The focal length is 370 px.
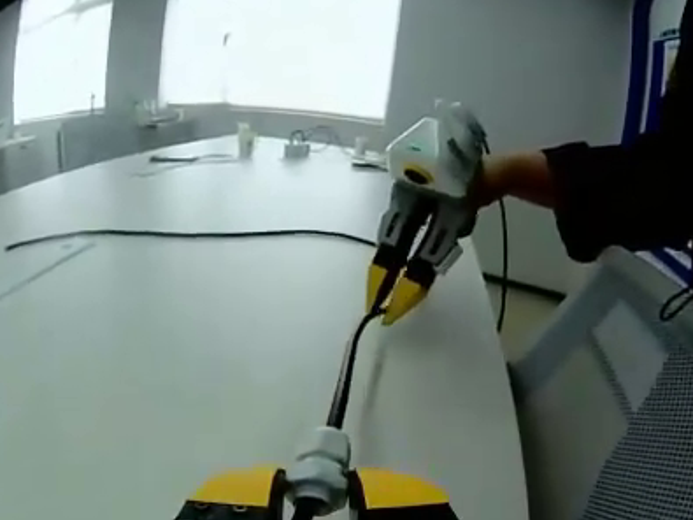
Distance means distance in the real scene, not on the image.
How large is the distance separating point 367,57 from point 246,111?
966 millimetres

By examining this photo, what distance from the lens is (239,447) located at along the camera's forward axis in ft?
0.708

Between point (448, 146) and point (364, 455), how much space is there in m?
0.239

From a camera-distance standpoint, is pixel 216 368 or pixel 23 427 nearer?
pixel 23 427

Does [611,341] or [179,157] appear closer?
[611,341]

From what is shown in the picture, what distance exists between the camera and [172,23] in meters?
2.445

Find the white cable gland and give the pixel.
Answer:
(318, 462)

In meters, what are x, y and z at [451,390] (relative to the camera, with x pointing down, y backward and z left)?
(0.112, -0.301, -0.094)

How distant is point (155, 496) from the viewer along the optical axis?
16.5 centimetres

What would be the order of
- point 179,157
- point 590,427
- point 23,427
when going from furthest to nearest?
point 179,157 > point 590,427 > point 23,427

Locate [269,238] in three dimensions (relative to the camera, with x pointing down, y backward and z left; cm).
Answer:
(-3.5, -56.9, 11.9)

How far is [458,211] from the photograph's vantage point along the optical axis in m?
0.324

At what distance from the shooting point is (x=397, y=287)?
33.3cm

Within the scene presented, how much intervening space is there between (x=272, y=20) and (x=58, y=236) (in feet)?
8.217

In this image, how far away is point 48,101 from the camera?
2877 millimetres

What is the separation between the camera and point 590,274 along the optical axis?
30.1 centimetres

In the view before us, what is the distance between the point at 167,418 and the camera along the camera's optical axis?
22.3 cm

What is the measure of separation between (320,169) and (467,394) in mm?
998

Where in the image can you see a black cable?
(348, 362)
